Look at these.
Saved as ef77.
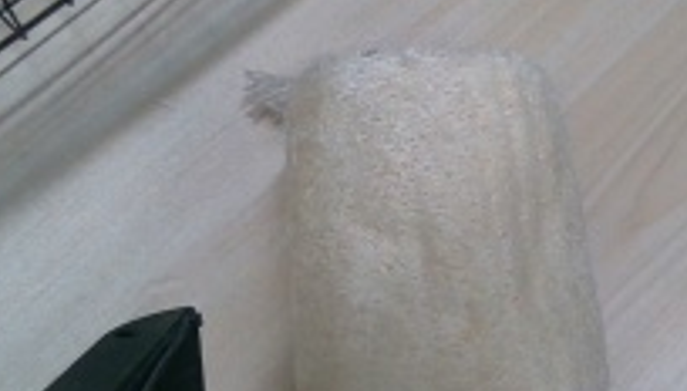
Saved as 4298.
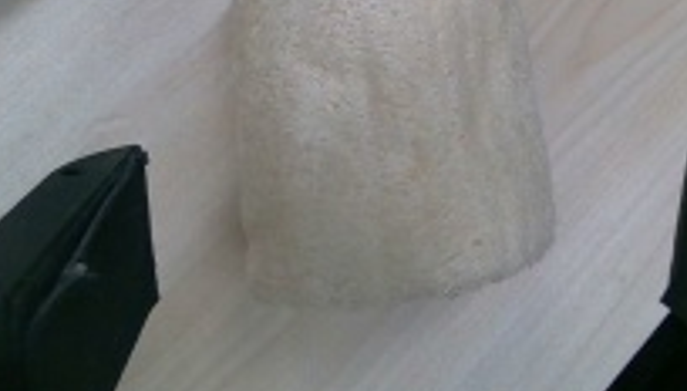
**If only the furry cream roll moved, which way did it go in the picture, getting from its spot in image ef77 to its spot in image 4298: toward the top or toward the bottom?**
Toward the top.

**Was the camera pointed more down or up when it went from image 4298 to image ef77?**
Up.

